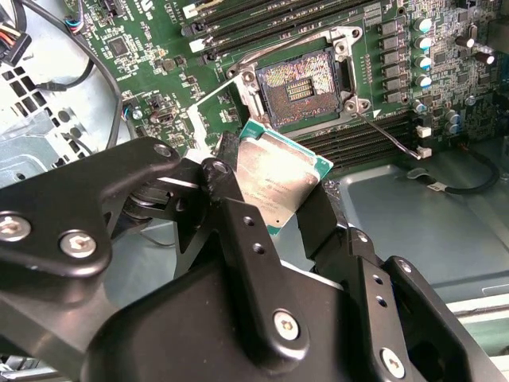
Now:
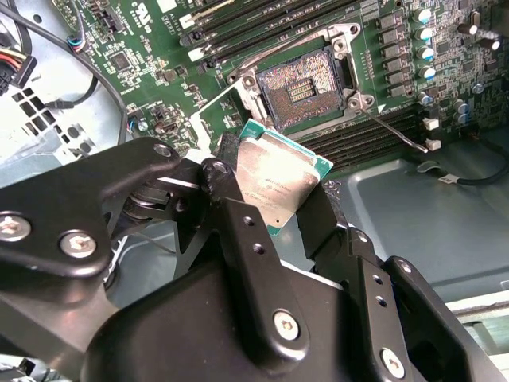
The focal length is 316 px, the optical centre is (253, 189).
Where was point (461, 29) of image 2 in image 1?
[459, 41]
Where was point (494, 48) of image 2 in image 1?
[488, 62]
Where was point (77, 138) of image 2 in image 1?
[68, 122]
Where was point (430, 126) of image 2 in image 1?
[423, 134]
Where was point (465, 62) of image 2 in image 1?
[460, 74]
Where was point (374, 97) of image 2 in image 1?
[370, 102]
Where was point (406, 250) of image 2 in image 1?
[393, 253]
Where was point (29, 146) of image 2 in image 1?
[17, 126]
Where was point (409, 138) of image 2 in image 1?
[402, 144]
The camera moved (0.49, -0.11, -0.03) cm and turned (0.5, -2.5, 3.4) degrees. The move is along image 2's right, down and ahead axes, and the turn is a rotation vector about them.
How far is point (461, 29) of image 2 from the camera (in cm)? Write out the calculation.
Match in image 1: (459, 41)
Lens distortion: small
Without the rotation = (459, 41) rotated by (-0.5, 2.5, -3.4) degrees = (469, 27)
Shift in x = 469 - 461 = 8 px, too small to triangulate
Depth ≈ 21.8 cm
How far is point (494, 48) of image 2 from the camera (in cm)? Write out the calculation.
Match in image 1: (488, 62)
Lens distortion: small
Without the rotation = (488, 62) rotated by (-0.5, 2.5, -3.4) degrees = (501, 46)
Shift in x = 501 - 494 = 7 px, too small to triangulate
Depth ≈ 22.0 cm
